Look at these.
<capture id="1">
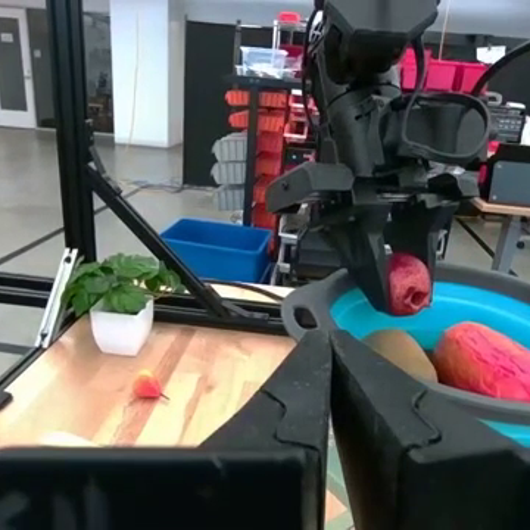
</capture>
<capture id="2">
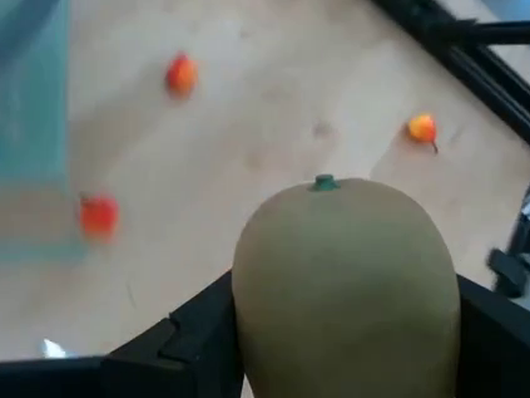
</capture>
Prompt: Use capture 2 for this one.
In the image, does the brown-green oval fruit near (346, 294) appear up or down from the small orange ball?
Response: Down.

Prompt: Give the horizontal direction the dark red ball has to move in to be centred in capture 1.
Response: Left.

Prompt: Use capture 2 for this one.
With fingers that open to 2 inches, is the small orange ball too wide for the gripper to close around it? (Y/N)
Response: N.

